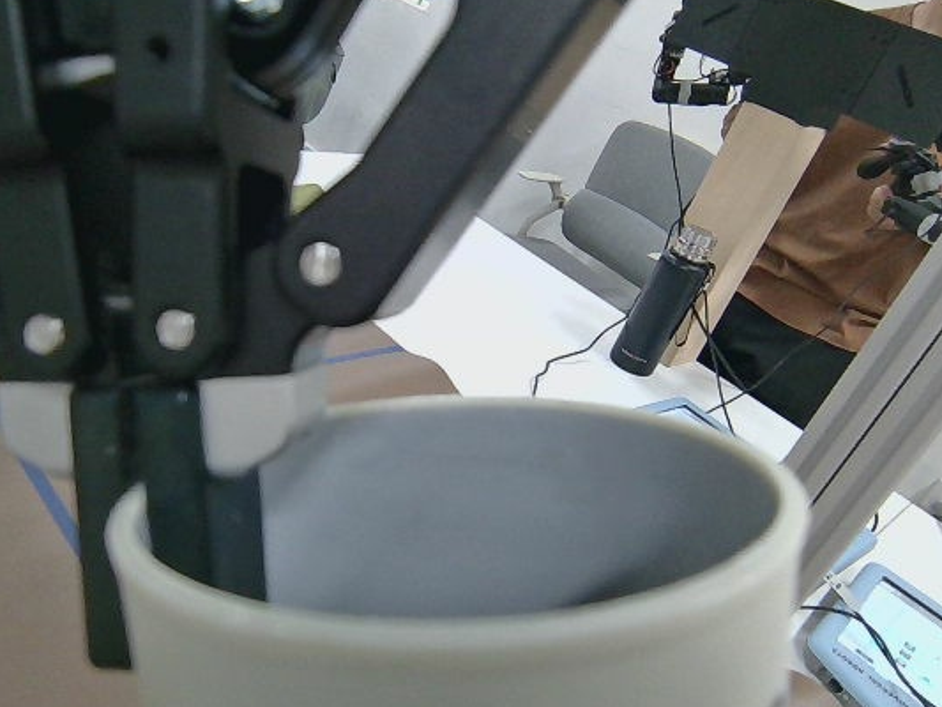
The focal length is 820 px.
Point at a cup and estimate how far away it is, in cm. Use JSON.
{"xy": [531, 598], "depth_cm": 14.2}
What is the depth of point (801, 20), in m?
1.081
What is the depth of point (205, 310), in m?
0.110
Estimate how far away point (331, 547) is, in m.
0.138
